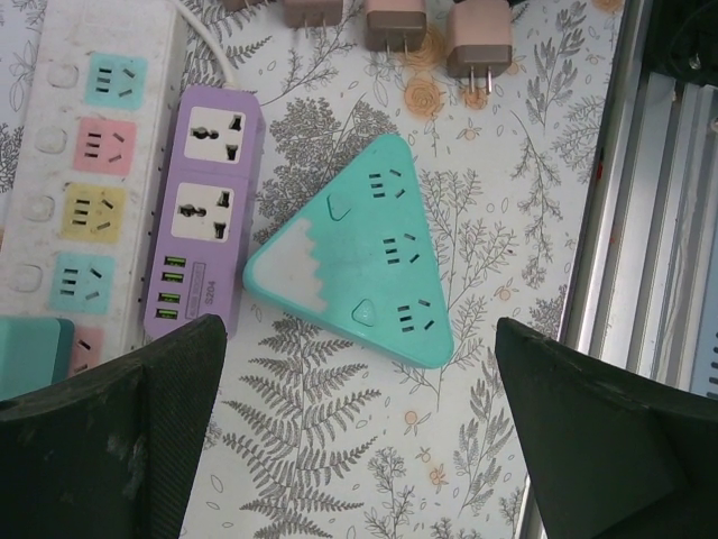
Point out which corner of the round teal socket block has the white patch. The teal socket block is triangular, not round, and its white patch is at the left corner.
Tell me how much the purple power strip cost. Can't tell from the photo.
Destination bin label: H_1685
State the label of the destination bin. H_1685
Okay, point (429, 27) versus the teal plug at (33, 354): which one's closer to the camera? teal plug at (33, 354)
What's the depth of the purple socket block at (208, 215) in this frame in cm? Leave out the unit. 26.6
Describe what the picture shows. Dark gripper fingers reach over a surface with a botanical pattern, where a teal and white triangular socket block lies beside a purple power strip, a white one with colored sockets, and some small pinkish-brown plugs.
